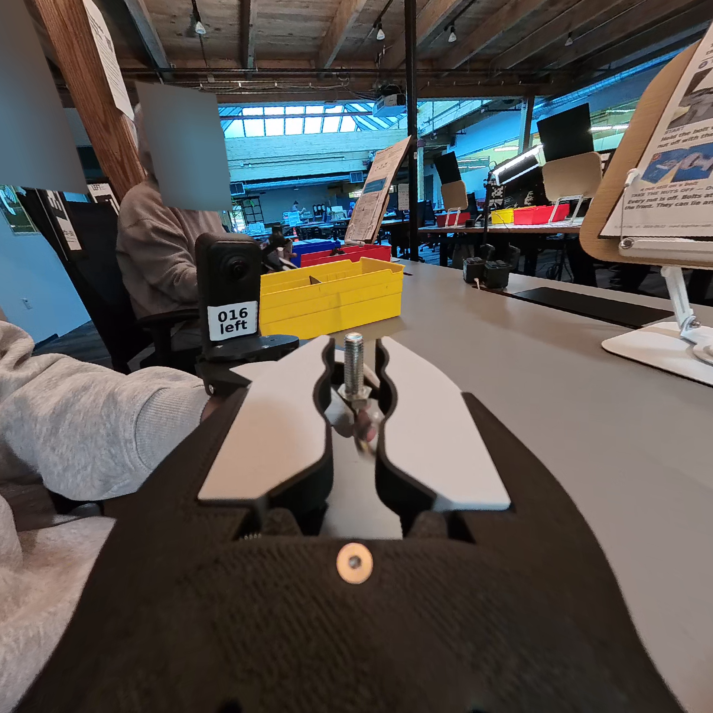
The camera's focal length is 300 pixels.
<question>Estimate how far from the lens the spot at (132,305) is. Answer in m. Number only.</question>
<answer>0.960</answer>
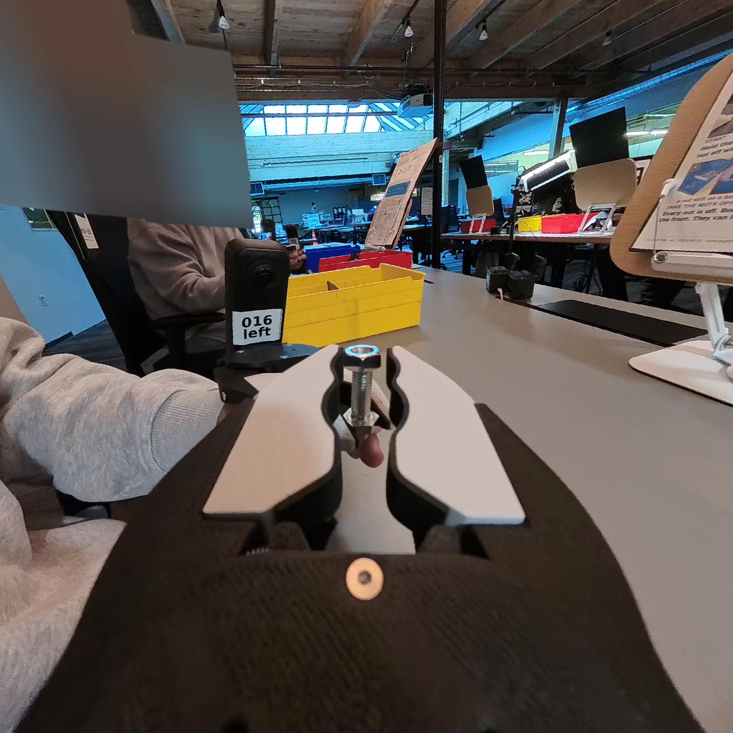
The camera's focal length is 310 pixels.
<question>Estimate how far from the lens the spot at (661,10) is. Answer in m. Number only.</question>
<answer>4.497</answer>
